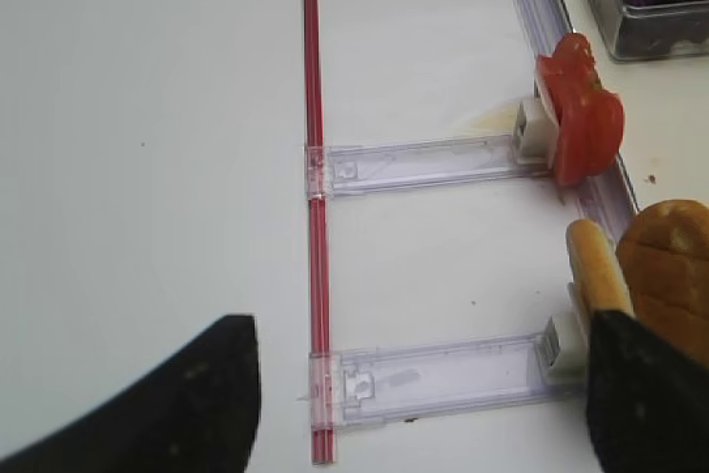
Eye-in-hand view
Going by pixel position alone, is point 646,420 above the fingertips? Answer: No.
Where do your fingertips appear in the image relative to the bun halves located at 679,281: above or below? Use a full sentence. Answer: In the image, the fingertips are below the bun halves located at 679,281.
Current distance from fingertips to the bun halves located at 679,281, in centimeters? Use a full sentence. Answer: The bun halves located at 679,281 is located 20.0 cm from the end effector's fingertips.
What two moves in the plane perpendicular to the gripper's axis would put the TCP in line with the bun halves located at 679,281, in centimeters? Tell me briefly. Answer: Move 11.6 cm right and 6.4 cm down.
